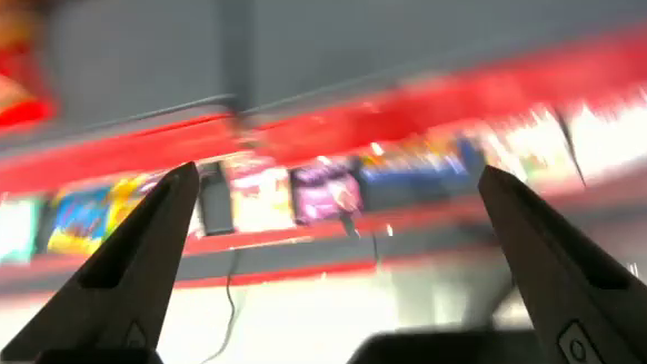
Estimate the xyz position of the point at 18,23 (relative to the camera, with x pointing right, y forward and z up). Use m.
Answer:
(-0.264, 0.311, 0.137)

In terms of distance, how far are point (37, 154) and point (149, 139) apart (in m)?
0.105

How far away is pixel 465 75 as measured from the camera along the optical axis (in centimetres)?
20.9

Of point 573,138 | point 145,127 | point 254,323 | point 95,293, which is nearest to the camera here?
point 95,293

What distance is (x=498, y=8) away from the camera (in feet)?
0.708

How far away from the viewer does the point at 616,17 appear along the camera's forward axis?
197mm

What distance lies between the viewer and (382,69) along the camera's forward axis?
22.4 centimetres

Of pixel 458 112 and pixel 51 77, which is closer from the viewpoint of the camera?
pixel 458 112

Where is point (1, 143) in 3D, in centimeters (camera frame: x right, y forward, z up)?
(-27.3, 30.1, 3.3)

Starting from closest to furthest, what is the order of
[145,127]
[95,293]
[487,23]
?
[95,293]
[487,23]
[145,127]

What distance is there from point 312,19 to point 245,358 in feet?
3.252

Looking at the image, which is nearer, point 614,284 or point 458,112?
point 614,284

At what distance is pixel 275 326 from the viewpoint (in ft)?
3.335

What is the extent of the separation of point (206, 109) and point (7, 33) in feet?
0.645

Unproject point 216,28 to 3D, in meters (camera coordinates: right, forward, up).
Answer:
(-0.080, 0.272, 0.114)

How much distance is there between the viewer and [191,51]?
272 millimetres

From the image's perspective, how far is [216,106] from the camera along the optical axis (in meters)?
0.251

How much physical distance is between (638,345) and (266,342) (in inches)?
41.26

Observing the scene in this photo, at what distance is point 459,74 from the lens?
0.210m

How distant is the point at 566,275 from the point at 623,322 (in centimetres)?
1.4

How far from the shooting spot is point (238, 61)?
0.843 ft

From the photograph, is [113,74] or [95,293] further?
[113,74]

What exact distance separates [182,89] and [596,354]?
10.51 inches
